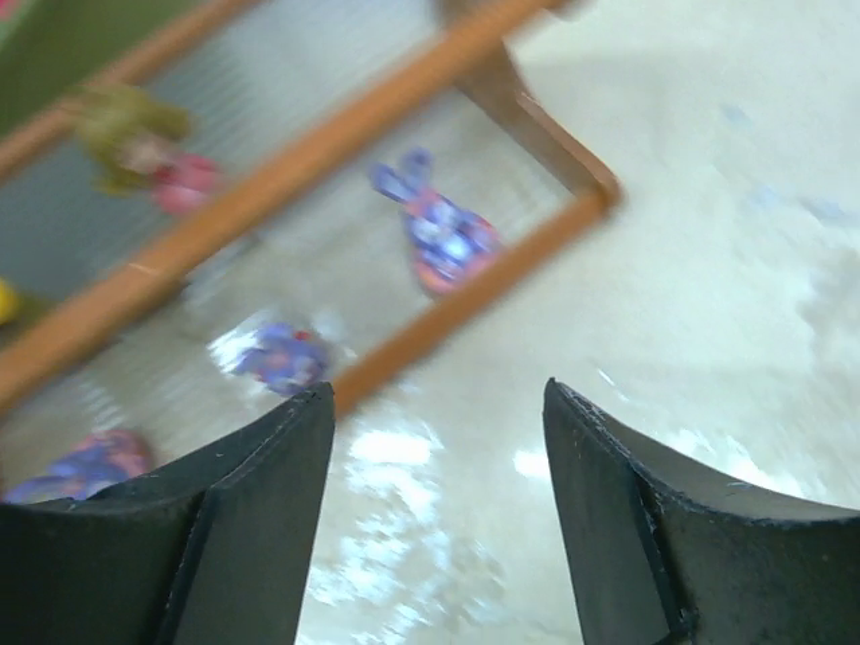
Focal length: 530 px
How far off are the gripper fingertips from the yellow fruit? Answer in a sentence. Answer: The Euclidean distance from the gripper fingertips to the yellow fruit is 21.3 centimetres.
